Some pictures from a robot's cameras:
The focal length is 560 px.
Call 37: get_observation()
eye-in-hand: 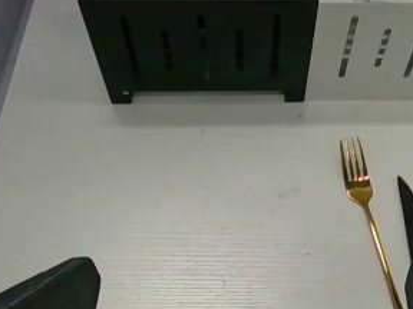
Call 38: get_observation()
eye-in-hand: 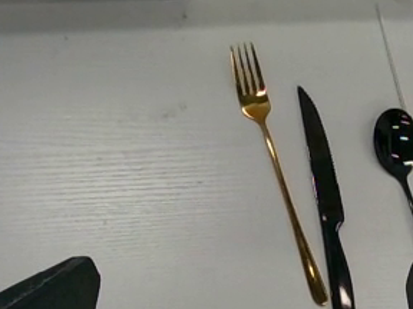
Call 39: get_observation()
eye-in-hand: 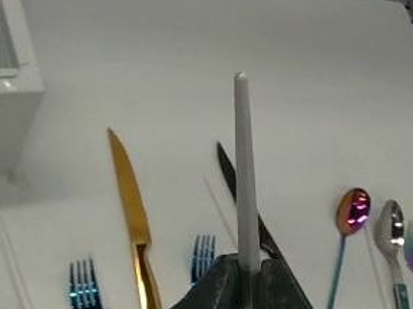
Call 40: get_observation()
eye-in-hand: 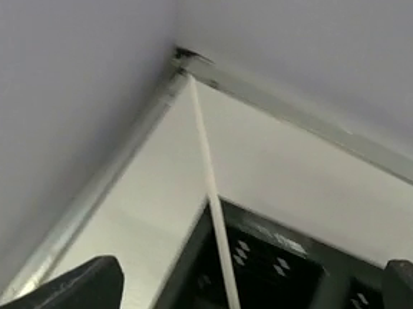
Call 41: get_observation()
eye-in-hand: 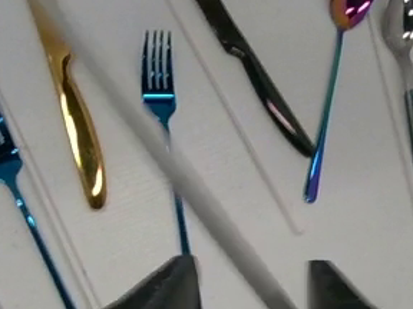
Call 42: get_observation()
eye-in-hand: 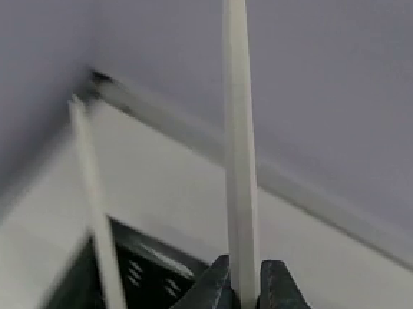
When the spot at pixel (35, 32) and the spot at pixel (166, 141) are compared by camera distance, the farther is the spot at pixel (166, 141).
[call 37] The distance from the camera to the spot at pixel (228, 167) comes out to 52 centimeters.
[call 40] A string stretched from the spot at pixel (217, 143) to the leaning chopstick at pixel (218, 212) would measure 20 centimeters.
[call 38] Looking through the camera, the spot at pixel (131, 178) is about 43 centimeters away.
